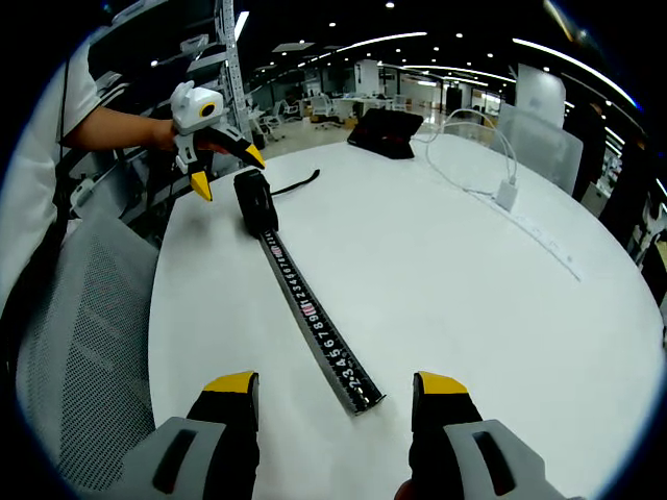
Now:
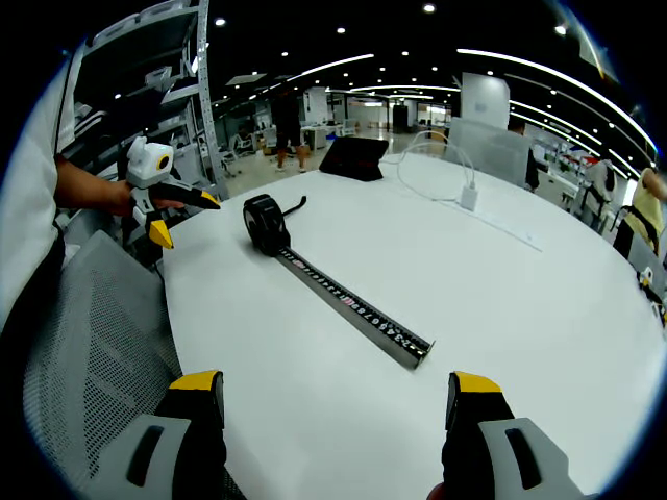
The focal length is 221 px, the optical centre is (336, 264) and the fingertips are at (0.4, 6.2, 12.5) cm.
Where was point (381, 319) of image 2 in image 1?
[337, 342]
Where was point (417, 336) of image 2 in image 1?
[369, 379]
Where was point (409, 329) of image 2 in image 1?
[362, 367]
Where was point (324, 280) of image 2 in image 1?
[294, 277]
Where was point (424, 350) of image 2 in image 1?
[373, 399]
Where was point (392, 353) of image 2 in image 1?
[336, 389]
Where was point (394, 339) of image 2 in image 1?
[341, 373]
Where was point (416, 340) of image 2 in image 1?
[367, 383]
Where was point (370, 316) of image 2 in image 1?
[325, 335]
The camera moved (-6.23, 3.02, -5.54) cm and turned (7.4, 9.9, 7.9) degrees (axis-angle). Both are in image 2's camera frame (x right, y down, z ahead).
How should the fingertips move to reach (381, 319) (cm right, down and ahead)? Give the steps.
In image 1: (337, 342)
Lens distortion: small
Corrected for the turn = (337, 342) rotated by (-7.4, -9.9, -7.9) degrees = (311, 379)
Shift in x = 311 - 381 = -70 px
Pixels from centre = 311 - 336 = -25 px
Depth = (focal length * move right - pixels from centre * move ahead) / shift = (221 * (-6.23) - (-25) * (-5.54)) / (-70) = (-1376.83 - 138.5) / (-70) = -1515.33 / (-70) = 21.6 cm
Right of the camera ≈ 4.6 cm
Down from the camera ≈ 5.6 cm
From the fingertips = (right, down, depth) - fingertips = (4.6, 5.6, 21.6) - (0.4, 6.2, 12.5) = (4.2, -0.6, 9.1) cm
Is that point where the fingertips would close? no
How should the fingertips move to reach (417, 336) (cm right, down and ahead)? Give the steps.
In image 1: (369, 379)
Lens distortion: small
Corrected for the turn = (369, 379) rotated by (-7.4, -9.9, -7.9) degrees = (350, 412)
Shift in y = 412 - 336 = 76 px
Pixels from centre = 412 - 264 = 148 px
Depth = (focal length * move down - pixels from centre * move ahead) / shift = (221 * 3.02 - 148 * (-5.54)) / 76 = (667.42 - (-819.92)) / 76 = 1487.34 / 76 = 19.6 cm
Right of the camera ≈ 7.8 cm
Down from the camera ≈ 7.0 cm
From the fingertips = (right, down, depth) - fingertips = (7.8, 7.0, 19.6) - (0.4, 6.2, 12.5) = (7.4, 0.8, 7.1) cm
Is that point where the fingertips would close? no
